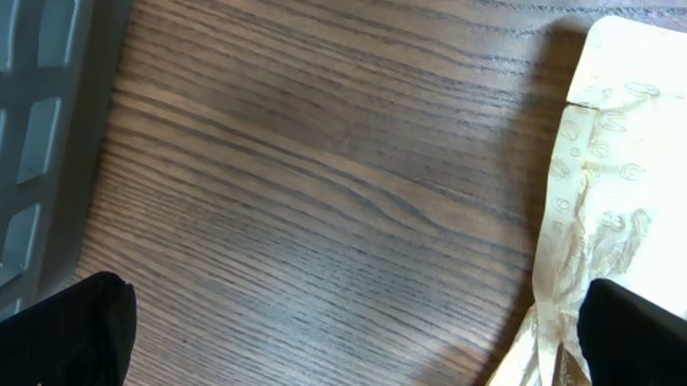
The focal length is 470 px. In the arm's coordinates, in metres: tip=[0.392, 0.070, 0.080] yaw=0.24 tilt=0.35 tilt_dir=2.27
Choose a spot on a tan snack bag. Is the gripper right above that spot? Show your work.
Tan snack bag: pixel (674, 218)
Going straight down, the gripper lands at: (383, 192)
Offset right in the image ≈ 0.081 m
Offset up in the image ≈ 0.008 m (as if seen from straight overhead; perspective puts the point's pixel below the landing spot)
Image right, in the arm's axes = (cos(yaw), sin(yaw)) = (cos(0.24), sin(0.24)) = (0.971, 0.238)
Image up, in the arm's axes = (-sin(yaw), cos(yaw)) = (-0.238, 0.971)
Move = offset right × image right + offset up × image up = 0.081 × (0.971, 0.238) + 0.008 × (-0.238, 0.971) = (0.077, 0.027) m
New position = tip + move = (0.392, 0.070) + (0.077, 0.027) = (0.469, 0.097) m
Length of the move = √(0.077² + 0.027²) = 0.082 m
Lined up (within 0.02 m)? 0.082 ≥ 0.02, so no
